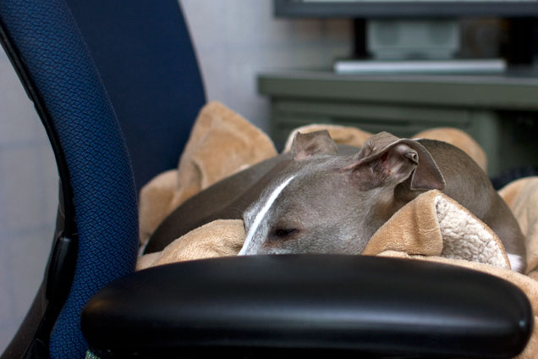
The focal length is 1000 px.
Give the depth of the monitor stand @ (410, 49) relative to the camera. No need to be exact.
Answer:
I'd say 1.5 meters.
